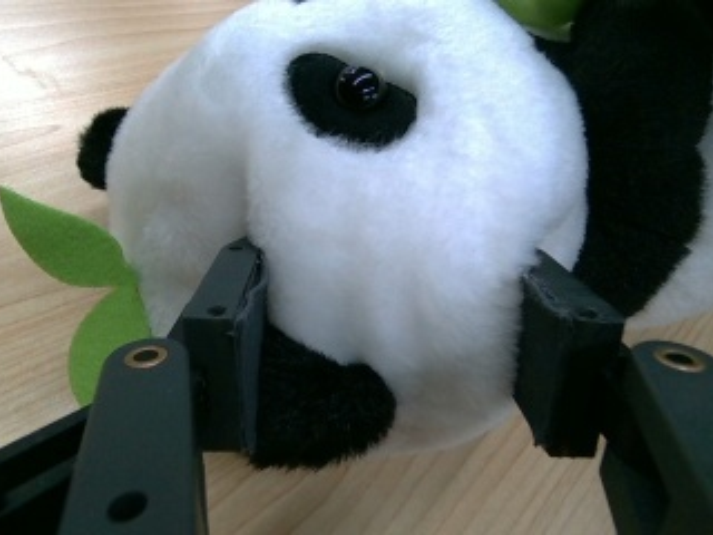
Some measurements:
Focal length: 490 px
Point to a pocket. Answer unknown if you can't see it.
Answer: unknown
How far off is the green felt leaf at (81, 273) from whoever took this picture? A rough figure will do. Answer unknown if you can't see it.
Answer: approximately 142 mm
